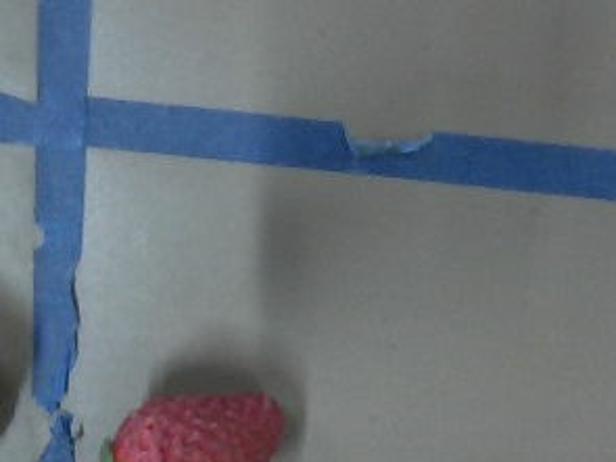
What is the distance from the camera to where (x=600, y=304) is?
0.625 feet

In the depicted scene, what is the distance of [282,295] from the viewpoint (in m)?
0.192

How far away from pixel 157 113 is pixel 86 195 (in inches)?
0.87

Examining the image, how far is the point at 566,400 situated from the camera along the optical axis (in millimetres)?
198

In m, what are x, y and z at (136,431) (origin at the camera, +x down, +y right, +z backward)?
(0.038, -0.032, -0.182)

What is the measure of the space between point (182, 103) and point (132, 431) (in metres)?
0.062

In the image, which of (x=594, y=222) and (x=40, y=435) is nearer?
(x=594, y=222)

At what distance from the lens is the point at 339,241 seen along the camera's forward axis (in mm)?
188

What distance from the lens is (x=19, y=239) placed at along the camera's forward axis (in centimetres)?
19.0

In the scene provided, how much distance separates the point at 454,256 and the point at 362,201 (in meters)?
0.021

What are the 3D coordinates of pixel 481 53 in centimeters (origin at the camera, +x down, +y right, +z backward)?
(-3.2, 3.1, -17.5)

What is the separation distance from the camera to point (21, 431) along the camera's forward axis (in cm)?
20.5

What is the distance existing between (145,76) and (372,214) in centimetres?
5.0

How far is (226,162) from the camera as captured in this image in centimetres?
18.4

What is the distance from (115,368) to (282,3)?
0.082 m

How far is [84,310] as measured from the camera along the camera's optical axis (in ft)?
0.640

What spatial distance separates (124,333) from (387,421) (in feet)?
0.187

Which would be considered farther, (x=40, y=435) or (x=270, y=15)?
(x=40, y=435)

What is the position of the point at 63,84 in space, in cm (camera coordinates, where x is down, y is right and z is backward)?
(-2.7, -4.6, -17.9)

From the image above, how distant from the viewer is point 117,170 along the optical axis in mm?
185
